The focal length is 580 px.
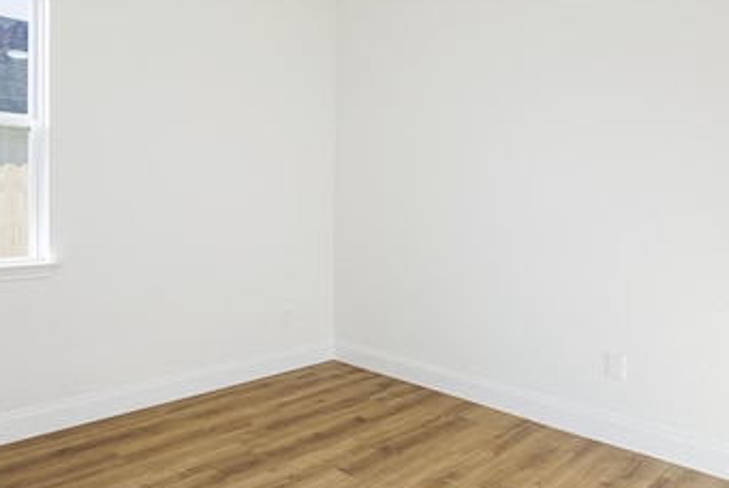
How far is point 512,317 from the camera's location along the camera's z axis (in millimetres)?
3410

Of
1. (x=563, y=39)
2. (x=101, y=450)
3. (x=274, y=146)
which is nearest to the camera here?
(x=101, y=450)

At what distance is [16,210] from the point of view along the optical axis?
2.69 meters

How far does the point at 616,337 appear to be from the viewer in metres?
3.07

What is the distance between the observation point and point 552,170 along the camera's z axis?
3209 millimetres

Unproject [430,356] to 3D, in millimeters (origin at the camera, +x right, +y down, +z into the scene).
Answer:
(381, 682, 3774)

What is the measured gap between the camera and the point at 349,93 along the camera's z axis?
412cm

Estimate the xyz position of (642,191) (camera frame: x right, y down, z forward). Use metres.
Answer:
(1.27, -0.26, 2.94)

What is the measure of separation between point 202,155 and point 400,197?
1317mm

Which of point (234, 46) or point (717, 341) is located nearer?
point (717, 341)

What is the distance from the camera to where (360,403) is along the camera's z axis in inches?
136

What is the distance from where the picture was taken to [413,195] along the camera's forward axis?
12.5 feet

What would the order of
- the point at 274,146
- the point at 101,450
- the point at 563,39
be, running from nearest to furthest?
1. the point at 101,450
2. the point at 563,39
3. the point at 274,146

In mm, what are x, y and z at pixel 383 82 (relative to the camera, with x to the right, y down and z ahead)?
(109, -1094, 3912)

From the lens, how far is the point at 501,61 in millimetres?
3351

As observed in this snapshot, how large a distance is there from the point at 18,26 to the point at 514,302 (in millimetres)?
2987

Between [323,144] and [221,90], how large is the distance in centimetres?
95

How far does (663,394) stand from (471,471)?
975 mm

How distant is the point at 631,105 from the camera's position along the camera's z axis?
2940 millimetres

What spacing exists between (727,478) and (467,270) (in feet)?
4.85

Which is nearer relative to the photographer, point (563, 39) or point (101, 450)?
point (101, 450)

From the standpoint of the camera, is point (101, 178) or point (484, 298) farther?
point (484, 298)

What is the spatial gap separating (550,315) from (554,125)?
3.27ft
